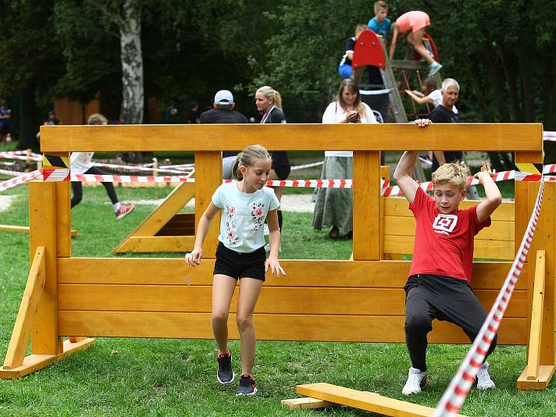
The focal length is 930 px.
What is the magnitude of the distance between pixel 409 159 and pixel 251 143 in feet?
3.25

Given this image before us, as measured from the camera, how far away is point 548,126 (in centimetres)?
2084

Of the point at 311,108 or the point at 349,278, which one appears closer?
the point at 349,278

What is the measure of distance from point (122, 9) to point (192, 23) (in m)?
2.16

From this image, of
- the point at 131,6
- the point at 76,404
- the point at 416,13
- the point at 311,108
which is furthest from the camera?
the point at 311,108

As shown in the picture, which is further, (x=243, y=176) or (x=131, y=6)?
(x=131, y=6)

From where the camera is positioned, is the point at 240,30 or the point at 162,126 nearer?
the point at 162,126

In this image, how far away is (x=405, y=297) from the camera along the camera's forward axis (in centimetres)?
567

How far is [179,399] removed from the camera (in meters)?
5.28

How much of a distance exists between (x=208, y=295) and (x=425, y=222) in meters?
1.44

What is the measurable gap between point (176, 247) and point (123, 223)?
114 inches

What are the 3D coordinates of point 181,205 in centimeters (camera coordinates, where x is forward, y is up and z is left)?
(1089, 3, 113)

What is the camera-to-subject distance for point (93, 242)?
38.1 ft

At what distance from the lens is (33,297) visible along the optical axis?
5.83 m

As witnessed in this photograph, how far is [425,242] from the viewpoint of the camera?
5.49 m

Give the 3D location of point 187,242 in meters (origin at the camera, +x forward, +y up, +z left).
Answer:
(10.96, -0.40, 1.06)

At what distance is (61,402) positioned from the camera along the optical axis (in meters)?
5.11

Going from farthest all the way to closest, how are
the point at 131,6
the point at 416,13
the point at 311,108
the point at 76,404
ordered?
1. the point at 311,108
2. the point at 131,6
3. the point at 416,13
4. the point at 76,404

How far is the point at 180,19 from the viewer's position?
27.9m

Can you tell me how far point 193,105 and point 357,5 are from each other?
1616 centimetres

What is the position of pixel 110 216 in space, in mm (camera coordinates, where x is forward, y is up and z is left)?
(14444, -127, 2590)

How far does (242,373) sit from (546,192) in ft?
6.92

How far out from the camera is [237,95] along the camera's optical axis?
39.8 m
